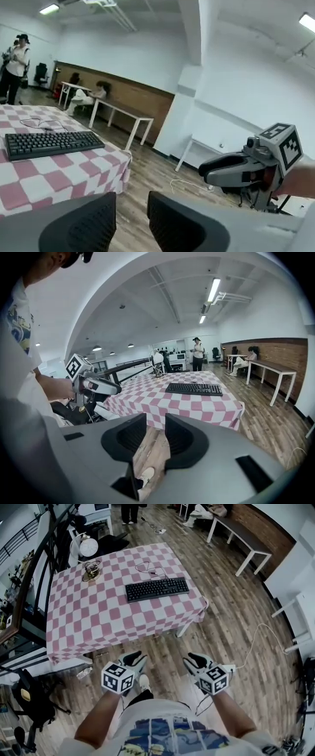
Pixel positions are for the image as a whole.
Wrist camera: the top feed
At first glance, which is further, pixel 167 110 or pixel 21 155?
pixel 167 110

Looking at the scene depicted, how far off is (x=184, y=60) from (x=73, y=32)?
187.60 inches

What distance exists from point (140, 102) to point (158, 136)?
100.2cm

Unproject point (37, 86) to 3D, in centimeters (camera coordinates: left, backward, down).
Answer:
(545.8, -439.7, -187.9)

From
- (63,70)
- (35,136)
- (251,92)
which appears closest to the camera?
(35,136)

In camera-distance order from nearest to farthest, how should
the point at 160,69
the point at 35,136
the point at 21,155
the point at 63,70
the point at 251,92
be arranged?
the point at 21,155 → the point at 35,136 → the point at 251,92 → the point at 160,69 → the point at 63,70

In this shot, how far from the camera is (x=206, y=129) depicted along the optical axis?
115.03 inches

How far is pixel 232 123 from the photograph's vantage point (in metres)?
2.752

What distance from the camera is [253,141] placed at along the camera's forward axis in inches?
9.08

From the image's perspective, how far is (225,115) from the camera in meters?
2.780

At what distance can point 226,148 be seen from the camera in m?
2.822

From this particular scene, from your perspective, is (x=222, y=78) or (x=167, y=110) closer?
(x=222, y=78)

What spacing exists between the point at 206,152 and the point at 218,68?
187.3 cm

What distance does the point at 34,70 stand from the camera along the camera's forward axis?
4.004 metres

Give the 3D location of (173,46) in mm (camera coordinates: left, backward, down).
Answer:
(-437, -3010, -1984)

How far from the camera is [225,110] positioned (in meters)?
2.751

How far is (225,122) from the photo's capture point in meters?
2.791

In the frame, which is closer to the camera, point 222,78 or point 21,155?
point 21,155

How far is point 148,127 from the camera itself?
3.135 m

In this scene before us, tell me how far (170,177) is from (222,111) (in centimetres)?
177.4

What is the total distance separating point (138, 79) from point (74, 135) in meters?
3.055

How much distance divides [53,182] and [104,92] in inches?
135.75

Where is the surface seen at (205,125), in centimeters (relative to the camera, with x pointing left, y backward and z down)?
(-106.3, -291.4, -1.0)
